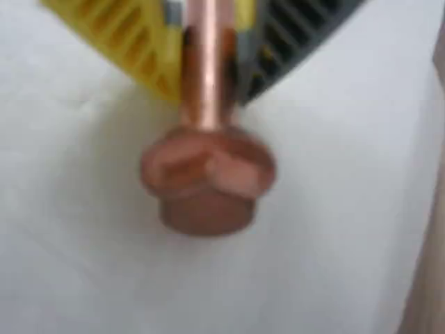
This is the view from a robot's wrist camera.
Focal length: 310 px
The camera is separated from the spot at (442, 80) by 10.0 centimetres.
